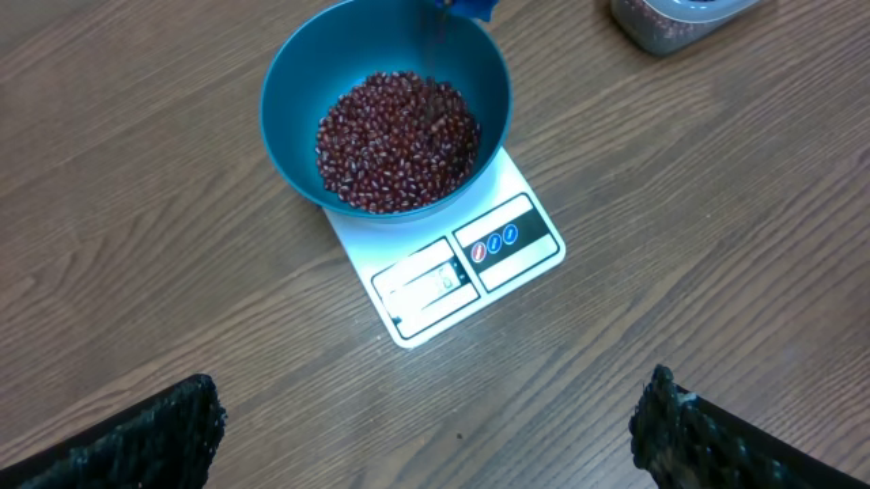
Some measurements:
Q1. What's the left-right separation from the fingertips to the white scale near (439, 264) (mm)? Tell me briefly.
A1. It comes to 2mm to the right.

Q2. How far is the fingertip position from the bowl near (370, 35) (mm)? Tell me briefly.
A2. approx 312mm

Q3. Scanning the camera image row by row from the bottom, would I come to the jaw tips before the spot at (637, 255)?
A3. Yes.

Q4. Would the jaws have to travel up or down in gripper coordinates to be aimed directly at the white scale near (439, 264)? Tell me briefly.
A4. Shift down.

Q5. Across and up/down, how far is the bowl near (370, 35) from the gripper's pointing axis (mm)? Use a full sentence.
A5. It's 51mm to the left and 69mm up in the gripper's frame.

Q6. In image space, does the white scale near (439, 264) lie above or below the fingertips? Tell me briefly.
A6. The white scale near (439, 264) appears above the fingertips in the shot.

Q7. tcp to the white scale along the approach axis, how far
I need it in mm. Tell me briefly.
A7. Something like 231mm.

